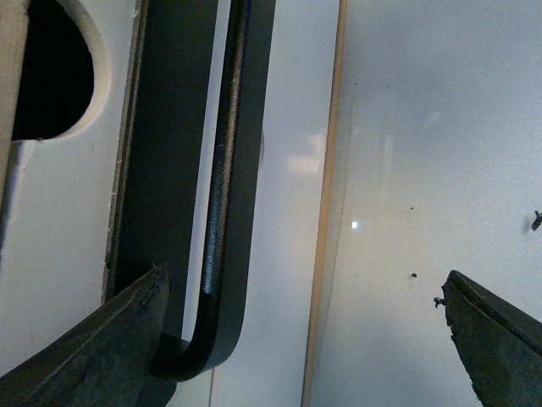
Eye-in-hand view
how far away is the spot at (329, 229) from the camera in this shot
Roughly is fine.
25 centimetres

What's the camera's distance to the spot at (322, 395)? Roughly is fine.
24 centimetres

Which is at less depth: the spot at (416, 276) or the spot at (153, 25)?
the spot at (153, 25)

Would you say the spot at (105, 245) sits under 14 centimetres away from the camera? (Y/N)
Y

What's the range from the camera to the spot at (512, 169)? Roughly is fine.
19 centimetres

